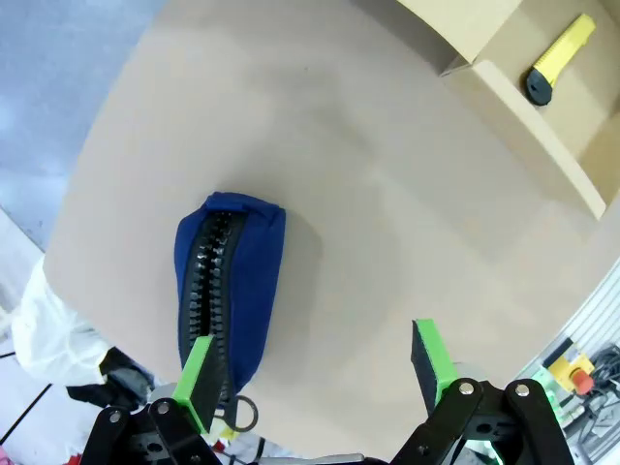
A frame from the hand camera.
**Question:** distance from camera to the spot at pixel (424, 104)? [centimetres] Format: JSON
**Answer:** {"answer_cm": 30.2}

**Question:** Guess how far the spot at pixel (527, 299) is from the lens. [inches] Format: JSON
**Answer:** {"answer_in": 14.2}

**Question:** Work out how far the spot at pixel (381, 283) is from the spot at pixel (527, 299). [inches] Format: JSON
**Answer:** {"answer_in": 7.4}

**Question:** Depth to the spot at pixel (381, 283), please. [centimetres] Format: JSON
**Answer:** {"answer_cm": 36.1}

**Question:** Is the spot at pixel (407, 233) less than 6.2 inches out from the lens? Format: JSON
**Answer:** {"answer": false}

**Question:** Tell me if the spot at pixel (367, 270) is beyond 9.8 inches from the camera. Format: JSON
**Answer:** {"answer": true}

